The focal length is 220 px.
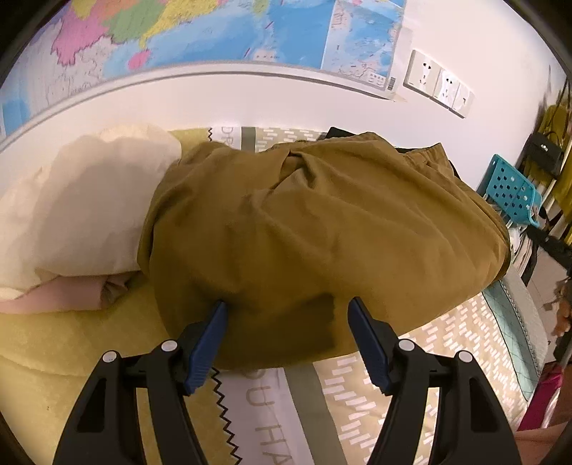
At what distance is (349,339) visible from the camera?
0.418 ft

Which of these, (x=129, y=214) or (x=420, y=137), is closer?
(x=129, y=214)

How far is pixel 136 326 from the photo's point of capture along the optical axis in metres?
0.142

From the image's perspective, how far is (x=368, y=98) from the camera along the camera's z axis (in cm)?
32.1

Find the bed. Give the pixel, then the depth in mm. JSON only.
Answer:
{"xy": [447, 343], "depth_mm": 164}

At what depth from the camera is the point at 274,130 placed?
0.330 meters

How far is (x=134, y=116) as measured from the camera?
0.756 ft

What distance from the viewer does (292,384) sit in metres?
0.135

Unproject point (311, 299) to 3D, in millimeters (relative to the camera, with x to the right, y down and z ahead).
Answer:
(16, 29, 127)

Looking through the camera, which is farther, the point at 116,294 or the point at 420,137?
the point at 420,137

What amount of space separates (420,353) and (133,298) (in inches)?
8.05

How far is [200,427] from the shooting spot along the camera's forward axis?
104mm

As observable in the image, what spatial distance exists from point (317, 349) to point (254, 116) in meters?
0.336

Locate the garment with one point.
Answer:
(322, 243)

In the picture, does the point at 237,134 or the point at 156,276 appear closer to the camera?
the point at 156,276

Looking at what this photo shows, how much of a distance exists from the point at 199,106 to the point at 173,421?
35.7 cm

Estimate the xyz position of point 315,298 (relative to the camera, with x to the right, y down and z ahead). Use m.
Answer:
(0.018, 0.029, 0.128)

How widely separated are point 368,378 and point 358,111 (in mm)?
419

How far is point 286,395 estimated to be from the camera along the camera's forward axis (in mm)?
129
